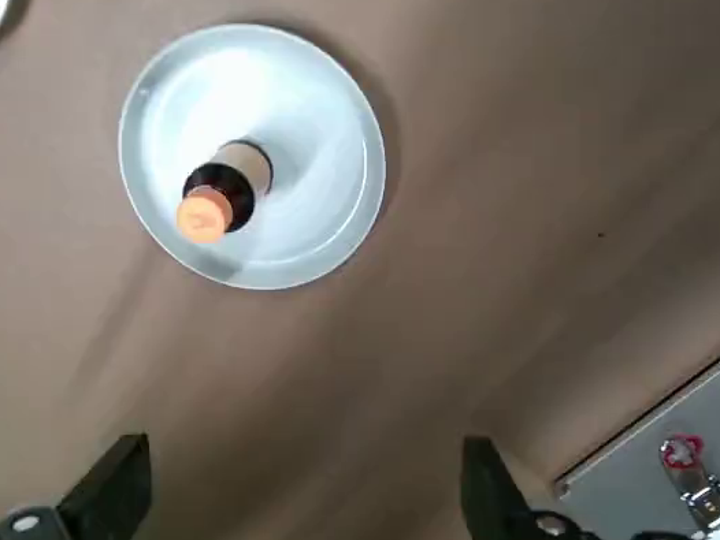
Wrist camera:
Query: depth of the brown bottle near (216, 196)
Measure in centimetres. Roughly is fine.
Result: 29 centimetres
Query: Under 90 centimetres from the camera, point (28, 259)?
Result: Yes
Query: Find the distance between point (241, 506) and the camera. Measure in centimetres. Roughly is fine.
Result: 54 centimetres
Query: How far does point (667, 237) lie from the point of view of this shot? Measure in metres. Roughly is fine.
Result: 0.40 metres
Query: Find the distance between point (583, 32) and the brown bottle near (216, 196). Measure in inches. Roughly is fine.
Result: 10 inches
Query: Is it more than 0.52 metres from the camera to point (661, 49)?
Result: No
